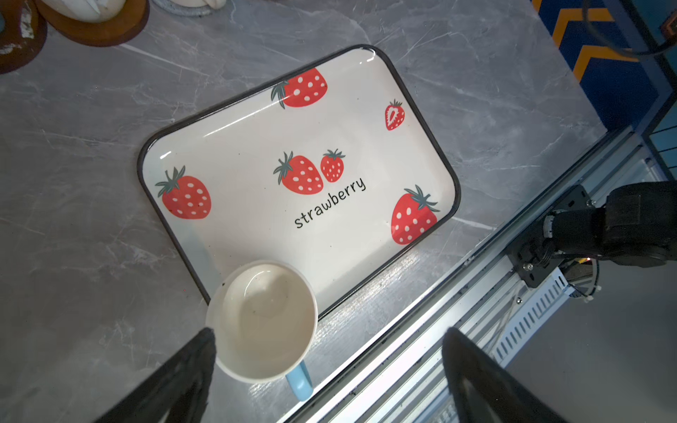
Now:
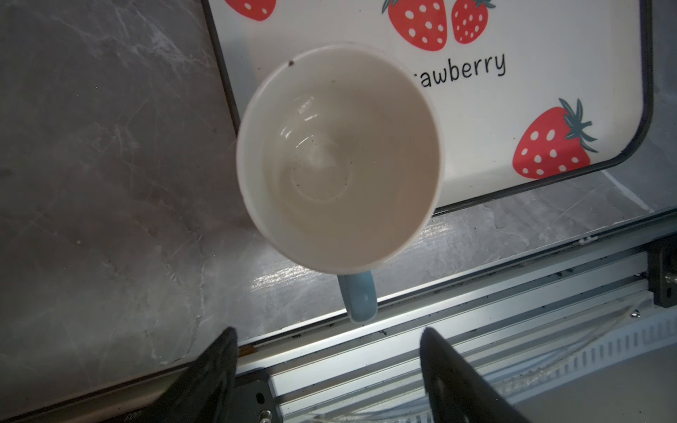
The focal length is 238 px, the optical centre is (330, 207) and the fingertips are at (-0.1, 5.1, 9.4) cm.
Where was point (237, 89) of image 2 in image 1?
[197, 265]
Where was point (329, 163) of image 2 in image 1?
[271, 287]
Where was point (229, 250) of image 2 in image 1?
[215, 380]
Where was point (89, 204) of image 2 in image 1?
[101, 389]
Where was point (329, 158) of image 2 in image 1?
[271, 284]
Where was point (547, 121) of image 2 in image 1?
[403, 204]
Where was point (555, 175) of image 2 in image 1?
[420, 235]
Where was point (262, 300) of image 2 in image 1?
[251, 409]
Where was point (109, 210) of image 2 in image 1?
[118, 387]
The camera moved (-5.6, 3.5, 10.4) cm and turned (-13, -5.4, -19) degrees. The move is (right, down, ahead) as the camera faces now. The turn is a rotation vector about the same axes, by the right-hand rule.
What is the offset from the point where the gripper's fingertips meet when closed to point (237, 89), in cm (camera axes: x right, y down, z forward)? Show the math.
In image 1: (197, 265)
Lens distortion: small, but non-square pixels can throw off triangulation
Depth by eye ≈ 17.5 cm
Right of the camera ≈ -6.8 cm
Down from the camera ≈ -8.1 cm
From the fingertips = (right, down, depth) − fingertips = (-6.8, -8.1, 17.5) − (-0.1, 5.1, 9.4) = (-6.7, -13.2, 8.1) cm
If I closed now, would that point be between the fingertips? no
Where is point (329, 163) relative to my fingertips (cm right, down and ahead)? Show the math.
In image 1: (271, 287)
Lens distortion: small, but non-square pixels can throw off triangulation
Depth by eye ≈ 18.5 cm
Right of the camera ≈ -0.1 cm
Down from the camera ≈ -3.2 cm
From the fingertips = (right, down, depth) − fingertips = (-0.1, -3.2, 18.5) − (-0.1, 5.1, 9.4) = (0.0, -8.3, 9.1) cm
If I closed now, would that point be between the fingertips? no
